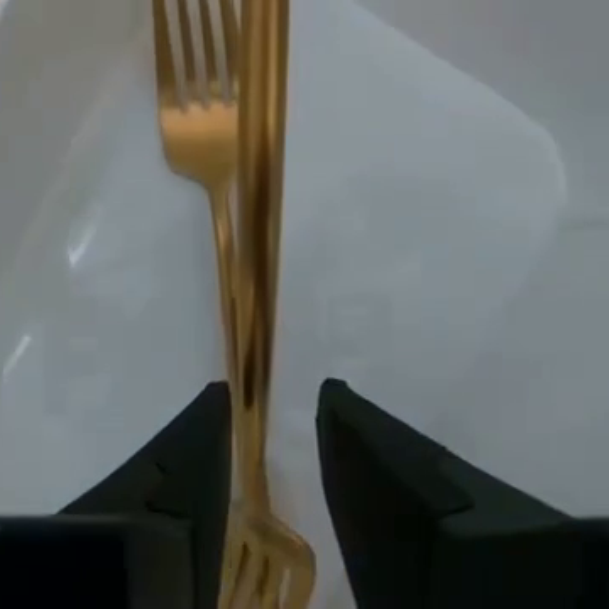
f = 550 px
Prompt: Tell me how much farther the gripper must advance to line up with the gold utensil at (x=268, y=552). (in mm)
Response: 21 mm

Prompt: As the gripper's camera sees it, which way, up or down, to aim at the gold utensil at (x=268, y=552)?
Options: up | down
Response: down

